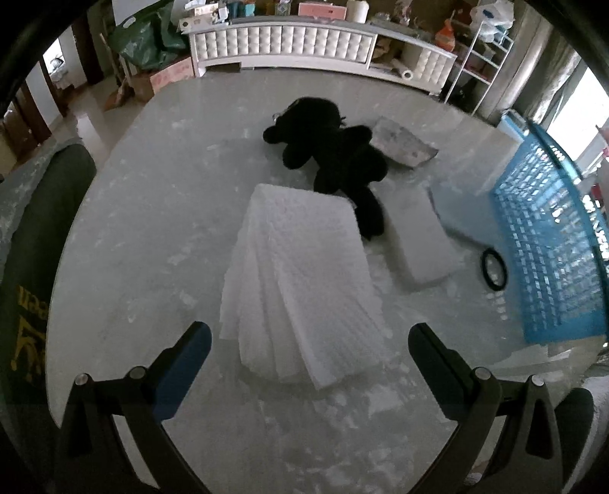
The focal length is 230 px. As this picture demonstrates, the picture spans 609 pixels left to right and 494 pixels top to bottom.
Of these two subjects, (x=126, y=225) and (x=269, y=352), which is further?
(x=126, y=225)

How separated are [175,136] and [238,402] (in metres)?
0.30

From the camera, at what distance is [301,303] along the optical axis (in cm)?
13.2

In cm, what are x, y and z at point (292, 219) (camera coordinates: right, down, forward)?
(-0.9, -2.2, 14.8)

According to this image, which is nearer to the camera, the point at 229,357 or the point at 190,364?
the point at 190,364

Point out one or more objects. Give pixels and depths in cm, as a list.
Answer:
- black plush toy [331, 156]: 18.0 cm
- desk [152, 236]: 18.0 cm

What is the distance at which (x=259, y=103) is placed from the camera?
27.3cm

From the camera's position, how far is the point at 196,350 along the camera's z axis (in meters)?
0.09

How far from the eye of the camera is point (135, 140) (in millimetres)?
234

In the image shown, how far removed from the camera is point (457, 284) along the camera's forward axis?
0.610ft

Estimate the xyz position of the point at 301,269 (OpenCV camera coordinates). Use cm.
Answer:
(-0.3, 0.9, 14.0)

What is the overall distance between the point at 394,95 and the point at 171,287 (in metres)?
0.44

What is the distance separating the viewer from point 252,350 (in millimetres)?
123

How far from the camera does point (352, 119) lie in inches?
10.69

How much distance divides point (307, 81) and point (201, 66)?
133.1cm

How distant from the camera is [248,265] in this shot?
0.14 m

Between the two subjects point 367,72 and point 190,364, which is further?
point 367,72

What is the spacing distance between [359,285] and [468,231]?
0.535ft
